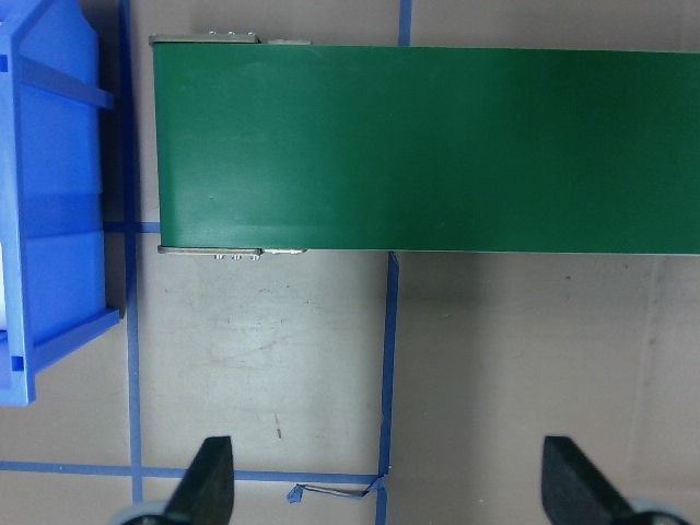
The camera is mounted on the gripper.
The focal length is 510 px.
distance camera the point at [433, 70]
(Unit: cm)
37.3 cm.
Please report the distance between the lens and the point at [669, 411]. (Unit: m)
0.483 m.
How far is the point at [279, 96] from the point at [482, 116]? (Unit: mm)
152 mm.
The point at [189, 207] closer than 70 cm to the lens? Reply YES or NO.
YES.
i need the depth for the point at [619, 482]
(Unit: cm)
49.4 cm.
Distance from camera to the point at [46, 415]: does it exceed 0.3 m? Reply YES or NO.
YES.
